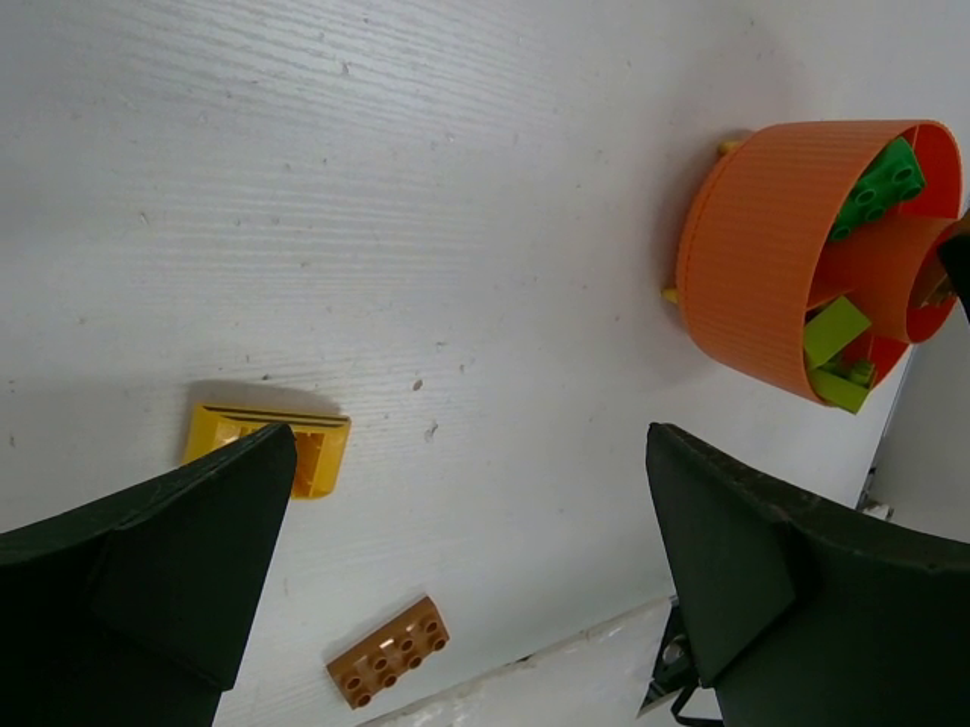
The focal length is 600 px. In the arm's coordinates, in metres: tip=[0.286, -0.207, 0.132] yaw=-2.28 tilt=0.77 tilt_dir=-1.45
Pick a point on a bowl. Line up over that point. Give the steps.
Bowl: pixel (750, 265)
Going straight down, the gripper lands at: (314, 328)
Gap right in the picture ≈ 0.197 m
Gap up in the picture ≈ 0.015 m
Picture right, in the arm's axes = (cos(yaw), sin(yaw)) = (cos(-2.28), sin(-2.28)) = (-0.651, -0.759)
Picture up, in the arm's axes = (-sin(yaw), cos(yaw)) = (0.759, -0.651)
Move = gap right * picture right + gap up * picture up = 0.197 * (-0.651, -0.759) + 0.015 * (0.759, -0.651) = (-0.117, -0.159) m
New position = tip + move = (0.286, -0.207) + (-0.117, -0.159) = (0.169, -0.366) m
Length of the move = sqrt((-0.117)^2 + (-0.159)^2) = 0.197 m
Lined up before the move (within 0.02 m)? 0.197 >= 0.02, so no
